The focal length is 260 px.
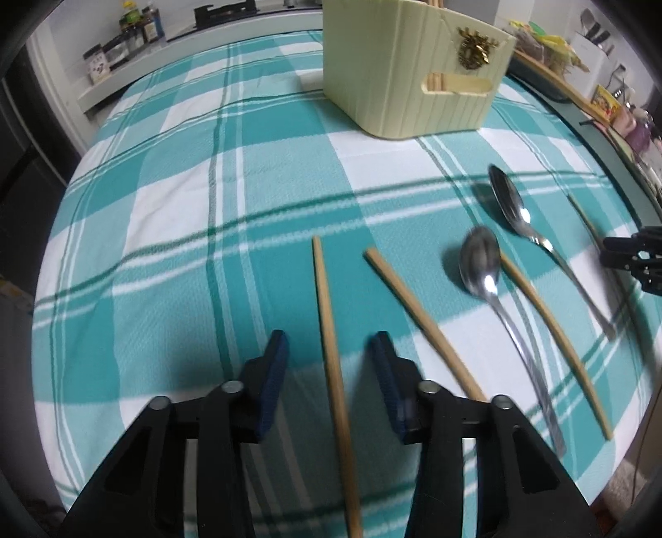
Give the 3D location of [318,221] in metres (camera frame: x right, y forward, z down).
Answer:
(-0.007, 0.156, -0.033)

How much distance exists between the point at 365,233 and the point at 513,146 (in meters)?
0.236

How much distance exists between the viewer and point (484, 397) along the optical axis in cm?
10.8

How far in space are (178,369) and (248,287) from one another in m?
0.062

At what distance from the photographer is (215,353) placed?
4.77 inches

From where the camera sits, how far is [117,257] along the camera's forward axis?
0.144m

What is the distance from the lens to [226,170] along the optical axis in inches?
6.94

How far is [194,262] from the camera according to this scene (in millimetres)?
143

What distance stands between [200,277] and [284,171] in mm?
96

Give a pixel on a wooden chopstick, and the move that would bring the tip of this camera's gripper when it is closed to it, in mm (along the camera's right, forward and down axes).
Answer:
[326, 298], offset (-1, 4, -22)

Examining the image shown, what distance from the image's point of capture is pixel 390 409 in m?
0.081

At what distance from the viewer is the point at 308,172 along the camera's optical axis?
0.174 m

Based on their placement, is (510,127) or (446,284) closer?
(446,284)

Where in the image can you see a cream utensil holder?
(413, 70)

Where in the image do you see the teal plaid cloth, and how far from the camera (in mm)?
[206,248], 147 mm

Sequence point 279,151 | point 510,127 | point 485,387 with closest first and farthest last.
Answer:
point 485,387
point 279,151
point 510,127

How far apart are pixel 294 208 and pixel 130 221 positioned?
13.8cm

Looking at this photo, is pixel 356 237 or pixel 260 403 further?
pixel 356 237

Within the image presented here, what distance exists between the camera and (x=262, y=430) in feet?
0.224

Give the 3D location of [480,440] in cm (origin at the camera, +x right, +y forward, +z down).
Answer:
(5.2, 6.2, 5.7)
